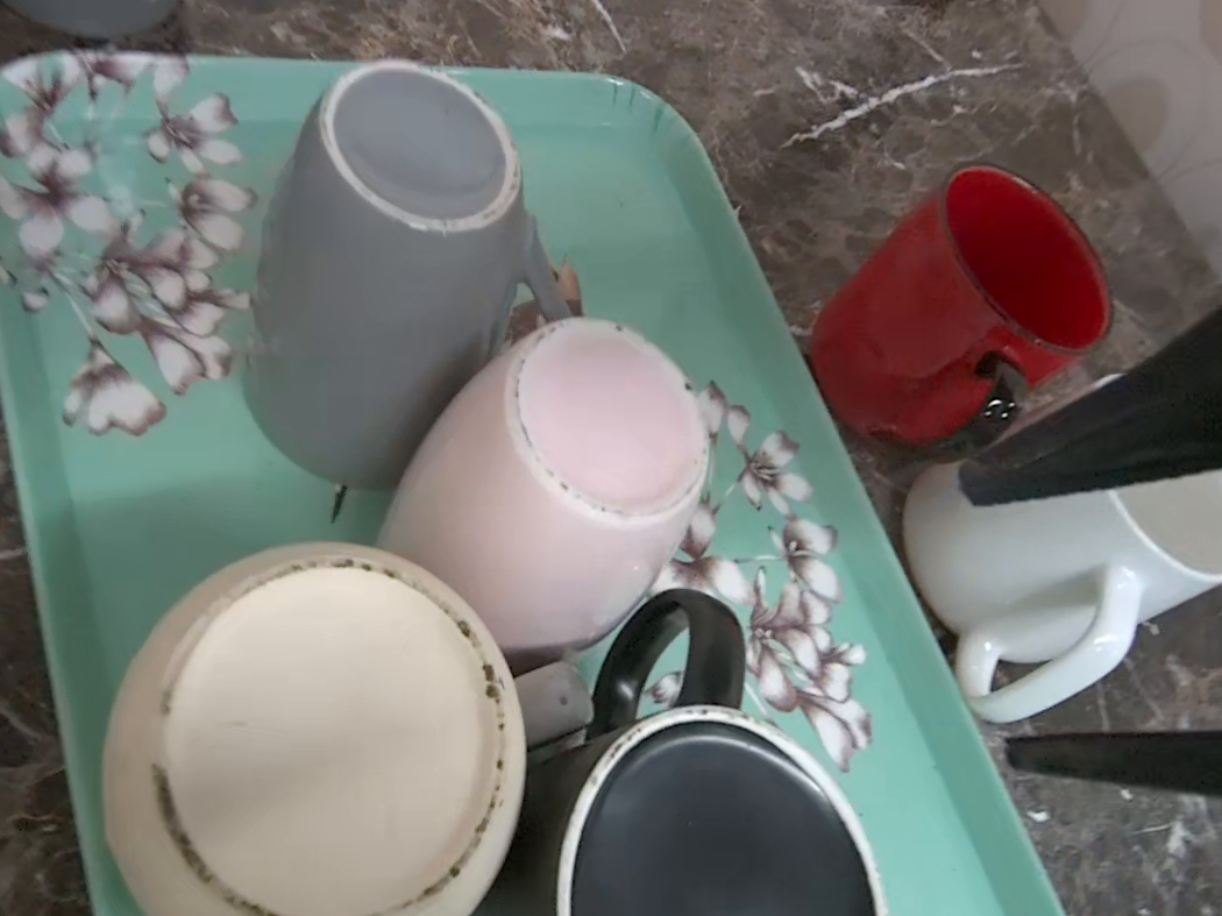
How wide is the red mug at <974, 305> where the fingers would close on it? I'd estimate 8.2 centimetres.
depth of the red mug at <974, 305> The camera is 29.6 centimetres from the red mug at <974, 305>.
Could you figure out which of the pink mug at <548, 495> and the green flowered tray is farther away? Farther: the green flowered tray
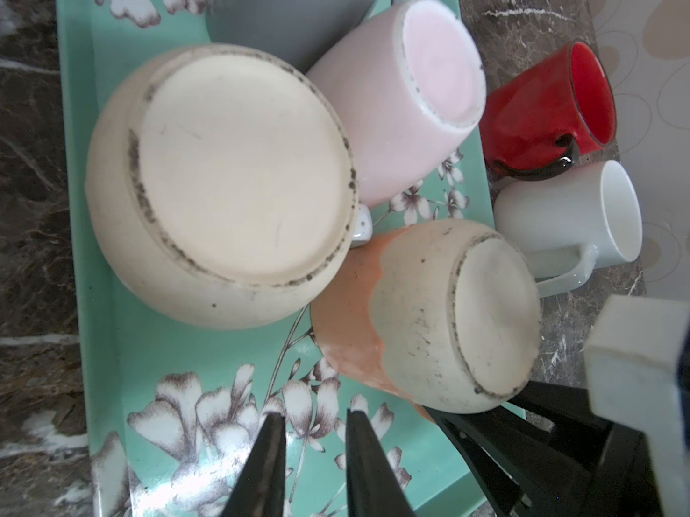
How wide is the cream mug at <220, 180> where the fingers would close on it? I'd estimate 7.7 centimetres.
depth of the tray The camera is 15.7 centimetres from the tray.
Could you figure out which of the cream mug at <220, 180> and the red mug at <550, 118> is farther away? Farther: the red mug
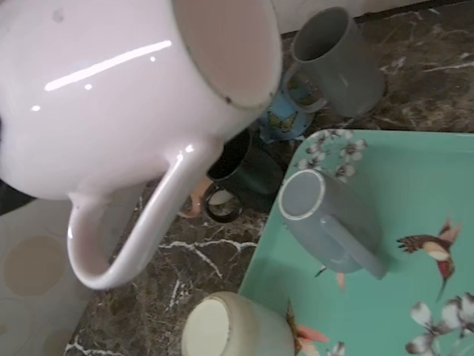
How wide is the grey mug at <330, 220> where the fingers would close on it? I'd estimate 7.1 centimetres.
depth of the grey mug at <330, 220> The camera is 35.7 centimetres from the grey mug at <330, 220>.
